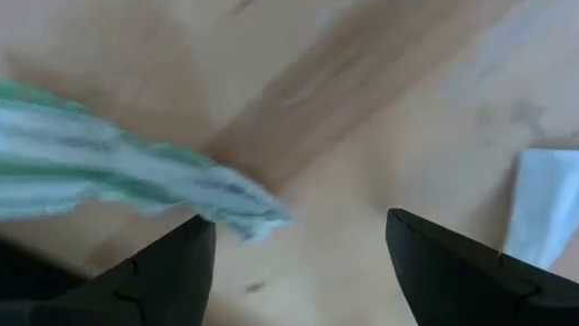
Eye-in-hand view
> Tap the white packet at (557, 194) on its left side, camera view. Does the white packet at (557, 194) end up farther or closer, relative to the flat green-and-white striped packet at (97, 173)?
farther
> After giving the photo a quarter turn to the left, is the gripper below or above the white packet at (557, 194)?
below
